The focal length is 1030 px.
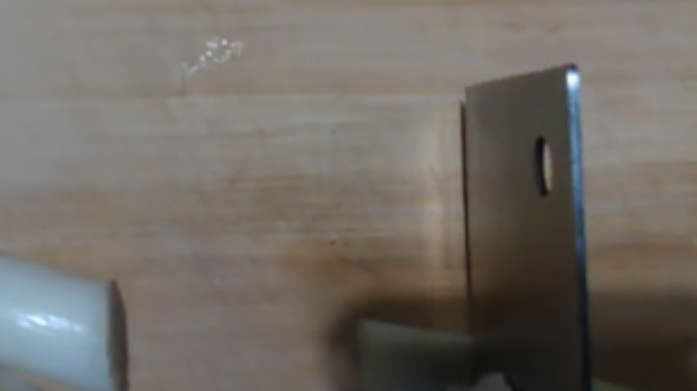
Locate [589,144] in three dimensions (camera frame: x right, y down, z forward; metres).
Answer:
(0.058, -0.012, 0.249)

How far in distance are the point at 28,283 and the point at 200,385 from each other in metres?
0.048

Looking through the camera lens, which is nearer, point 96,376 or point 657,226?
point 96,376

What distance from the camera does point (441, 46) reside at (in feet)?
0.803

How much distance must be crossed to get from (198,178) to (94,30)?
0.042m

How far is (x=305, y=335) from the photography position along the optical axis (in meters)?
0.246

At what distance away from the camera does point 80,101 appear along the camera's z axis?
0.238 metres

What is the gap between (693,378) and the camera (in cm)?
25.5

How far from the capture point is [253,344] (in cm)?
24.5

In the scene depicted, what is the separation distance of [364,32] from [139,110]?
0.184ft

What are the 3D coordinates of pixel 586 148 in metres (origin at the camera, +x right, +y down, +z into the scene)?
(0.058, -0.011, 0.249)

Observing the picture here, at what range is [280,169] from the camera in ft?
0.799

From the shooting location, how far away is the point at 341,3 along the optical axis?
0.794 ft

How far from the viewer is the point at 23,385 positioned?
23.8cm

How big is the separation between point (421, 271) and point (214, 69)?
2.71 inches

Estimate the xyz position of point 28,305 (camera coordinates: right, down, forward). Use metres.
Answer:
(-0.070, 0.024, 0.224)

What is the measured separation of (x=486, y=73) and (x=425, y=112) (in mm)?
17

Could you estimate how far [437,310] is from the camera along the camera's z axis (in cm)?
24.8

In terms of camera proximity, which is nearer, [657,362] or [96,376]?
[96,376]

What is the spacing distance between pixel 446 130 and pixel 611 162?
41 millimetres
